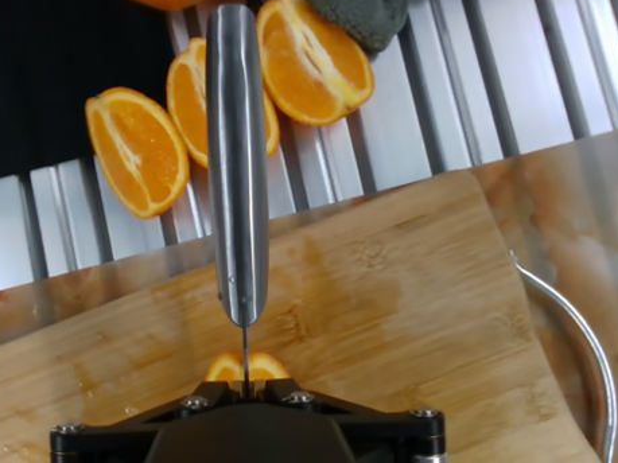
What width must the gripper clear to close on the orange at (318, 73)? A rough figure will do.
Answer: Approximately 5 cm.
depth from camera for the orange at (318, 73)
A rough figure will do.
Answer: Approximately 32 cm.
